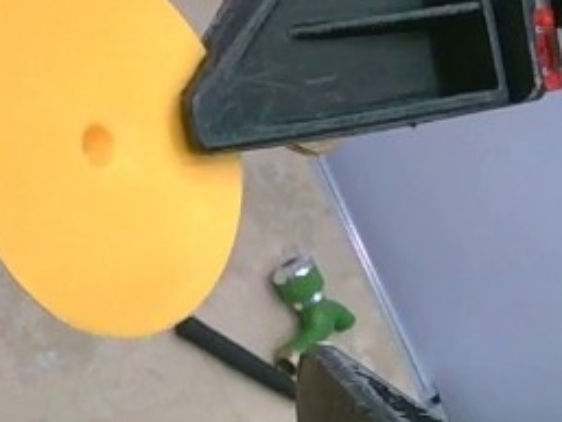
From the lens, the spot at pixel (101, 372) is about 66.3 centimetres away.
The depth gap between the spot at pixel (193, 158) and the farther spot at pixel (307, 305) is 62.0 centimetres.
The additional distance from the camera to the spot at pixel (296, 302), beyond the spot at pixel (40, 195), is 65.3 centimetres.
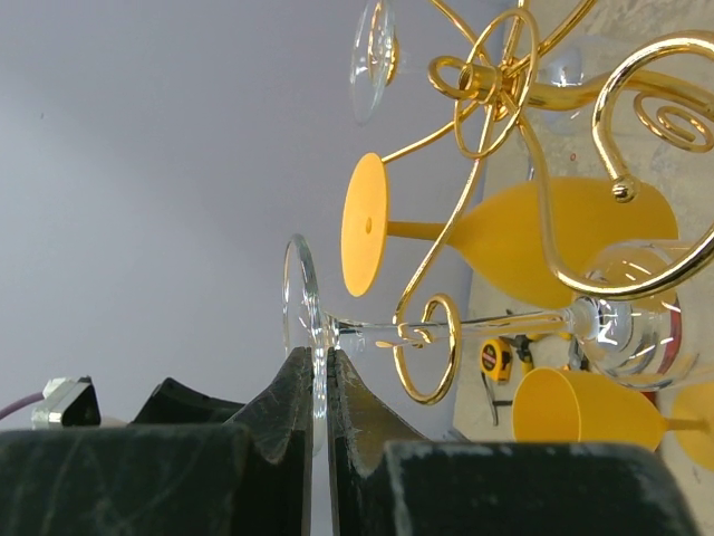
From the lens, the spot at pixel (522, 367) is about 66.8 centimetres away.
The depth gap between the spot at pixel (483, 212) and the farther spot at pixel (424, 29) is 52.6 centimetres.
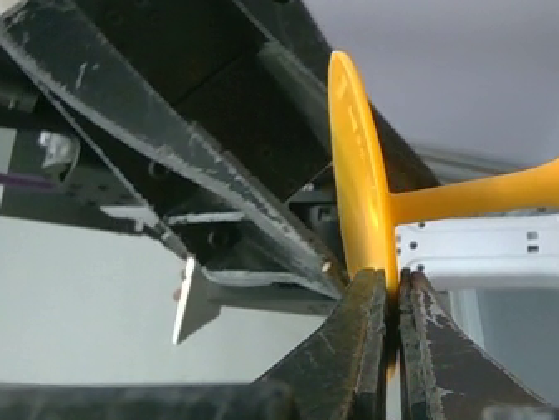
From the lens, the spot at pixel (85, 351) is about 266.7 centimetres away.
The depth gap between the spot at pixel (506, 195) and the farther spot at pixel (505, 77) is 62.4 centimetres.
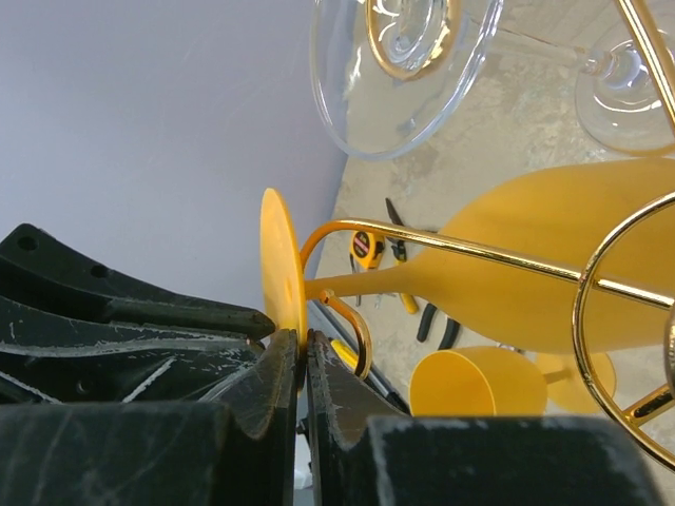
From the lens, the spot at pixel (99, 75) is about 52.0 centimetres away.
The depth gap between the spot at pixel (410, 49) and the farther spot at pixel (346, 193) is 61.5 centimetres.
